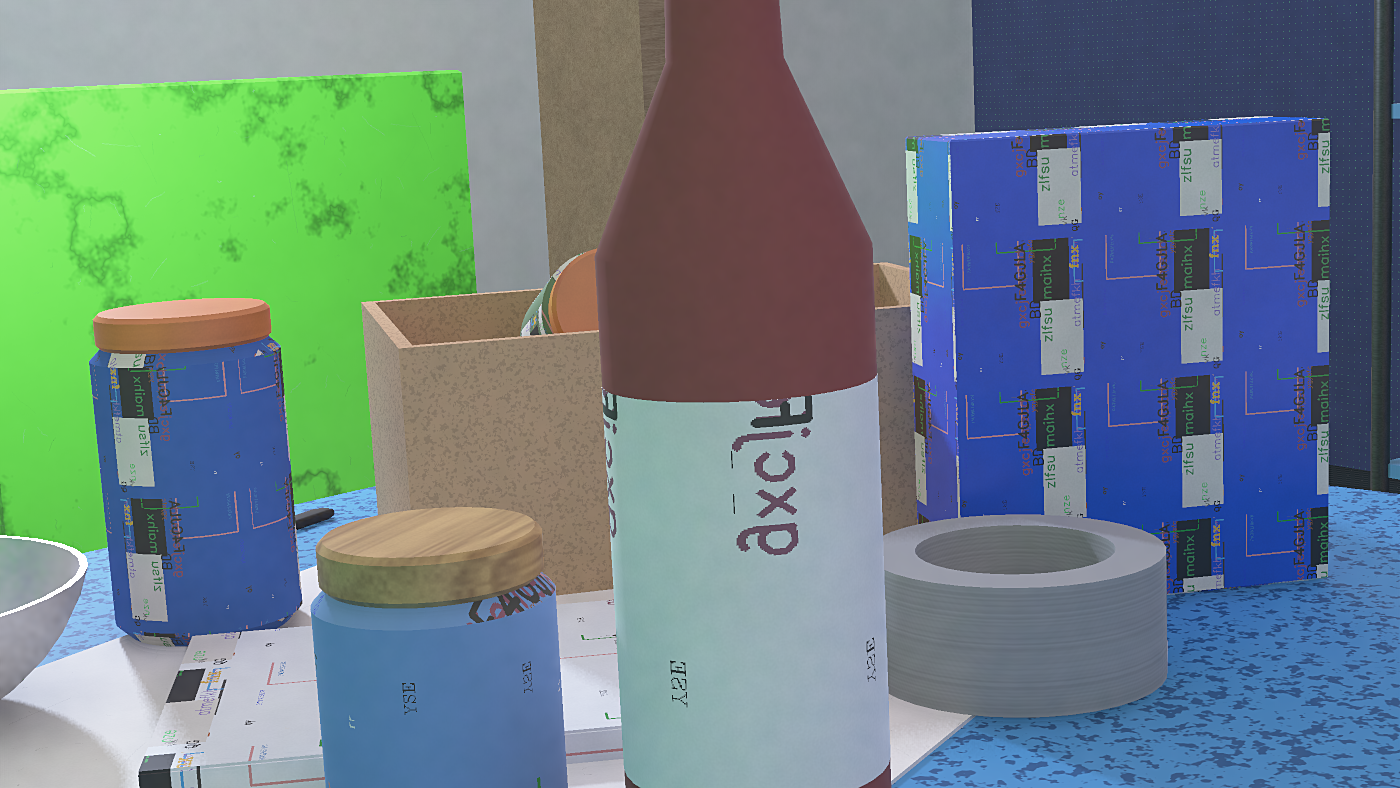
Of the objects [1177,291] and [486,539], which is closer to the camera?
[486,539]

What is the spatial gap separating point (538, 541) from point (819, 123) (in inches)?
188.30

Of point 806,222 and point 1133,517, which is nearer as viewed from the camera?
point 806,222

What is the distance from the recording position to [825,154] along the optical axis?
51.9 centimetres

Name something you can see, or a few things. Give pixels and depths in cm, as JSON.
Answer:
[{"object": "jar", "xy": [438, 653], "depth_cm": 55.4}, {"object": "box", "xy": [1129, 335], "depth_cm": 82.2}]

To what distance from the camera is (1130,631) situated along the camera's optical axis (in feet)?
2.311

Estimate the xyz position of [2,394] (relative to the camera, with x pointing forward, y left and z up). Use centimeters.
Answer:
(202.9, 72.7, -0.1)

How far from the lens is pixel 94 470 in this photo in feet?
6.928

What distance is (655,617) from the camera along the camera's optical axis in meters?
0.521

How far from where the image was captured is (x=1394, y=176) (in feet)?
14.809

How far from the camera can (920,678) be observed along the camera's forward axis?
2.342ft

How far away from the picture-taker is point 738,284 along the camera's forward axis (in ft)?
1.627

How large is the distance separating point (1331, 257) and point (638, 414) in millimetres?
4459

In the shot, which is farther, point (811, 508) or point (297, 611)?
point (297, 611)

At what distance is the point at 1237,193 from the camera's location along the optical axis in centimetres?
82.2

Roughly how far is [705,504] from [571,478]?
0.385 meters

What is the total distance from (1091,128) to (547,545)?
305mm

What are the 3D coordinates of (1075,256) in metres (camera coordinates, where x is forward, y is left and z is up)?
(0.812, -0.157, 0.057)
